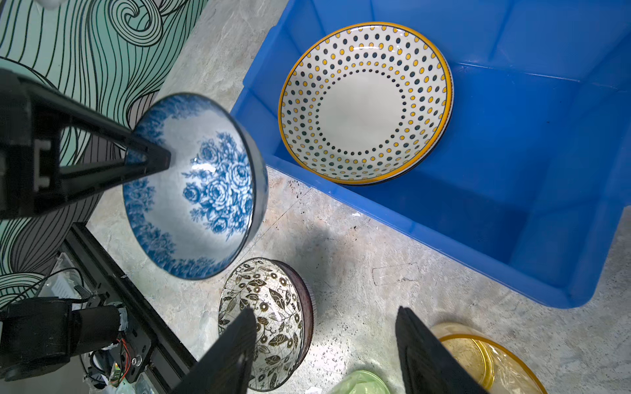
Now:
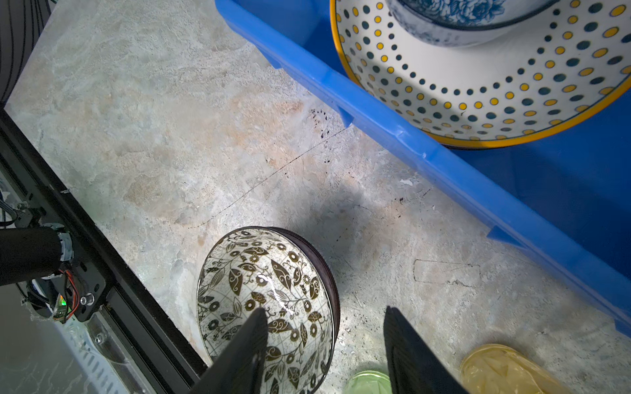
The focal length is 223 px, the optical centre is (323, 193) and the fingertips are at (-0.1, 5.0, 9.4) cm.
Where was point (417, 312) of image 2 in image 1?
[381, 310]
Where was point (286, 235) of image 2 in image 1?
[274, 263]
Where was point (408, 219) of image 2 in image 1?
[362, 240]
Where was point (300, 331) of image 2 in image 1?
[293, 338]
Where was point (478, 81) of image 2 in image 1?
[376, 142]
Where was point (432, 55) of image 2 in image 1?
[346, 133]
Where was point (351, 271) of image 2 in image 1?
[330, 289]
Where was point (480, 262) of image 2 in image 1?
[416, 259]
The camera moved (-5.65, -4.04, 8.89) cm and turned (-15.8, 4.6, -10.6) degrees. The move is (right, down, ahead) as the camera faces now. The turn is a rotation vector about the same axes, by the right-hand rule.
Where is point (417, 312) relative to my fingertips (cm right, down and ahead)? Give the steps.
In image 1: (381, 310)
Lens distortion: small
Without the rotation = (381, 310) rotated by (15.8, -4.6, 10.6) degrees = (343, 245)
Disparity in x = 343 - 417 = -74 px
Pixels from centre = 343 - 323 = 20 px
Depth = (focal length * move right - pixels from centre * move ahead) / disparity = (223 * (-5.65) - 20 * 8.89) / (-74) = (-1259.95 - 177.8) / (-74) = -1437.75 / (-74) = 19.4 cm
Right of the camera: about 8.1 cm
Down from the camera: about 9.7 cm
Offset = (right, down, depth) - fingertips = (8.1, 9.7, 19.4) - (-0.1, 5.0, 9.4) = (8.2, 4.7, 10.0) cm
Between the fingers? no
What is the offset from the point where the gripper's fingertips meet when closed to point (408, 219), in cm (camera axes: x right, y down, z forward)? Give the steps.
In image 1: (362, 240)
Lens distortion: small
Without the rotation = (362, 240) rotated by (15.8, -4.6, 10.6) degrees = (340, 182)
Disparity in x = 340 - 408 = -68 px
Pixels from centre = 340 - 323 = 17 px
Depth = (focal length * move right - pixels from centre * move ahead) / disparity = (223 * (-5.65) - 17 * 8.89) / (-68) = (-1259.95 - 151.13) / (-68) = -1411.08 / (-68) = 20.8 cm
Right of the camera: about 7.9 cm
Down from the camera: about 2.2 cm
Offset = (right, down, depth) - fingertips = (7.9, 2.2, 20.8) - (-0.1, 5.0, 9.4) = (8.0, -2.8, 11.4) cm
Between the fingers? no
